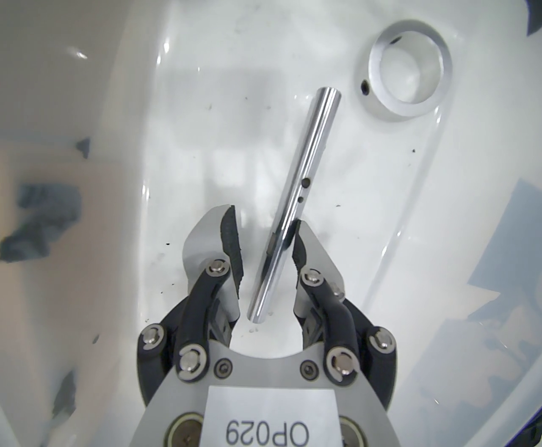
### How far does the camera sit from the spot at pixel x=310, y=11, in cm?
10.2 cm

### How far is the spot at pixel x=268, y=76 to the spot at pixel x=314, y=289, in cm?
11.5 cm

### Find the real distance, not the image one, between the spot at pixel x=273, y=286 and the spot at pixel x=229, y=394. Report lengths in cm.
8.7 cm

### distance the spot at pixel x=466, y=82 and the spot at pixel x=310, y=11
Report lengths in cm.
10.7 cm

